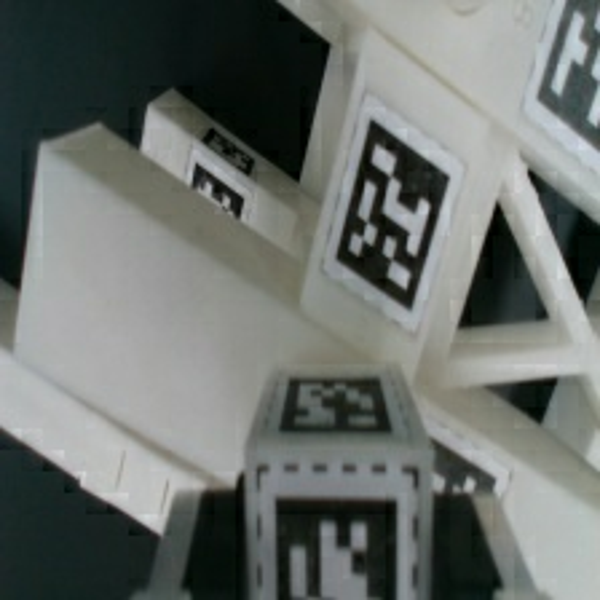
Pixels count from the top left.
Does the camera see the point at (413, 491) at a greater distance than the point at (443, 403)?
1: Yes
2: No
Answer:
2: No
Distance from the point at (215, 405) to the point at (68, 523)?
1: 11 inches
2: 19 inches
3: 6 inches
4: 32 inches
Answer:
3: 6 inches
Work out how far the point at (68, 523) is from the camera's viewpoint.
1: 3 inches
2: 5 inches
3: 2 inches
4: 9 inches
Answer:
4: 9 inches
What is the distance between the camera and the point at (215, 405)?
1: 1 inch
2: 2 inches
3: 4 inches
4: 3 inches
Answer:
3: 4 inches
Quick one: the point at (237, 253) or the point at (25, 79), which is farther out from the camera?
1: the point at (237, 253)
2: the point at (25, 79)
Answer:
2: the point at (25, 79)
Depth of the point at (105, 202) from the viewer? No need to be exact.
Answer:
4 inches.
